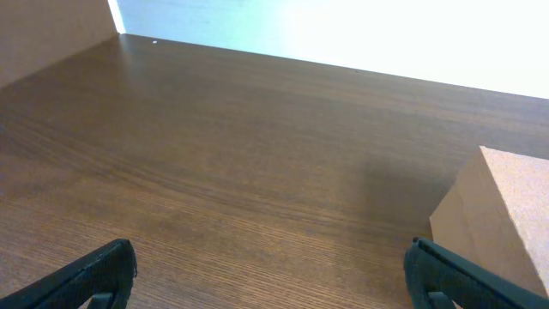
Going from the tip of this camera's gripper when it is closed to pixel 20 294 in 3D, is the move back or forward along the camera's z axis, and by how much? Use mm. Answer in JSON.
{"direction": "back", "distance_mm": 36}

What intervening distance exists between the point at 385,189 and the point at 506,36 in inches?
15.80

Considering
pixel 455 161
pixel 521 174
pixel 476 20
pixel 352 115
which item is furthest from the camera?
pixel 476 20

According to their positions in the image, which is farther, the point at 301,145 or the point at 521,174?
the point at 301,145

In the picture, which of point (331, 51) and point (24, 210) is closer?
point (24, 210)

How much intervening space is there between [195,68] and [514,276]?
0.54m

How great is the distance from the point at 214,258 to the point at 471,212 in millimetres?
217

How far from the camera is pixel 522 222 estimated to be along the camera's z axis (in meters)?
0.17

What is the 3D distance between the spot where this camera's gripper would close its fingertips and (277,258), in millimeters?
168

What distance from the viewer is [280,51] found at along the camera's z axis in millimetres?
604

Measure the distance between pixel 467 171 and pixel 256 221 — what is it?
0.20 metres

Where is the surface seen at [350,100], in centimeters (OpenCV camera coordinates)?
(12.9, -9.3, 47.8)

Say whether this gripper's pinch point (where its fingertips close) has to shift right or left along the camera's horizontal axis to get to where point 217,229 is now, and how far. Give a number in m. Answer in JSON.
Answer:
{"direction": "left", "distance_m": 0.056}

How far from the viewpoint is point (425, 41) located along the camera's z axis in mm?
519

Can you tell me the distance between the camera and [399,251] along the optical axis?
264mm

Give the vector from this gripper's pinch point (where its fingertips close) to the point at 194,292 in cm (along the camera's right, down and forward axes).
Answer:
(-6.5, 7.8, 13.1)

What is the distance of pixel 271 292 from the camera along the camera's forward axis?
9.04 inches

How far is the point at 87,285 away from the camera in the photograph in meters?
0.07

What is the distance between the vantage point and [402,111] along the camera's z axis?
462 mm

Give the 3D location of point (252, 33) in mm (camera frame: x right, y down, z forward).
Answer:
(-49, -260, 595)

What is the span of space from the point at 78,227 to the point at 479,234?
1.128 feet

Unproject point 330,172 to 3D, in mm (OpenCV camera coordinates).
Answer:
(68, 21, 342)

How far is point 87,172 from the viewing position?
321mm

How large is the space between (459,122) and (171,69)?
51.6 cm

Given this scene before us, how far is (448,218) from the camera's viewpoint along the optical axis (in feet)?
0.83

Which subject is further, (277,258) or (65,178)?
(65,178)

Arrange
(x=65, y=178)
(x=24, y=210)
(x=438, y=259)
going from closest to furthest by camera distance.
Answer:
(x=438, y=259)
(x=24, y=210)
(x=65, y=178)
